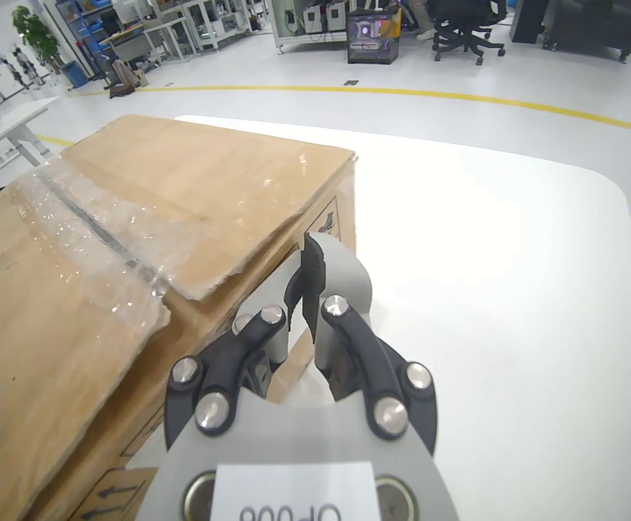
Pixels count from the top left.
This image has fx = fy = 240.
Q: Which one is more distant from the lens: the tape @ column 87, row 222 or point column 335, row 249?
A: tape @ column 87, row 222
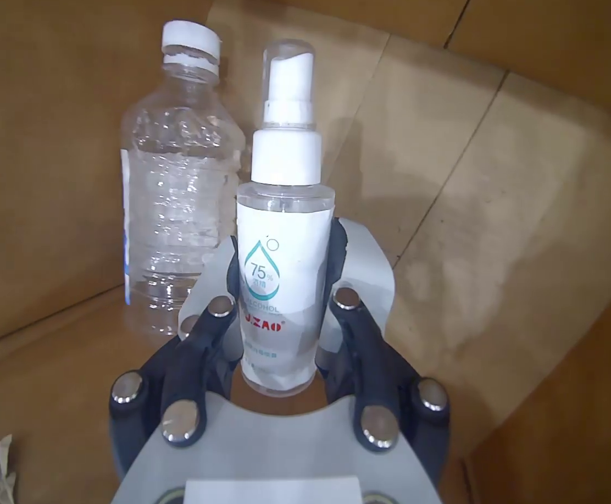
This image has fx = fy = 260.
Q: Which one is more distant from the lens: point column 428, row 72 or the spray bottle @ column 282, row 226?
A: point column 428, row 72
